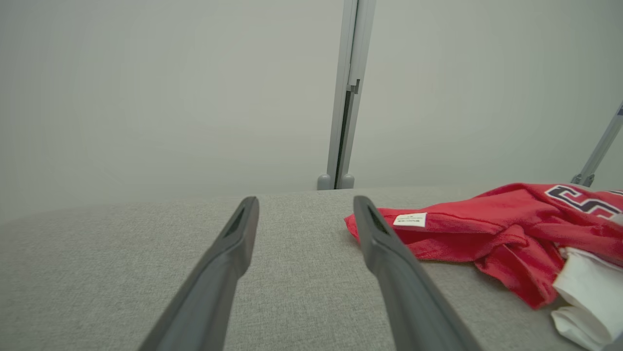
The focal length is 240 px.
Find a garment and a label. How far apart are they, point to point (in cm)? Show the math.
Garment: at (462, 229), depth ≈ 21.4 cm
Label: at (410, 220), depth ≈ 23.4 cm
Offset in the image plane ≈ 4.0 cm
Depth offset = 23.4 - 21.4 = 2.0 cm
Distance = √(offset in the image plane² + depth offset²) = √(4.0² + 2.0²) = 4.5 cm
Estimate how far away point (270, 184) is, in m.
0.699
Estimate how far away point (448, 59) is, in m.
0.618
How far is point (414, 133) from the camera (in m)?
0.705
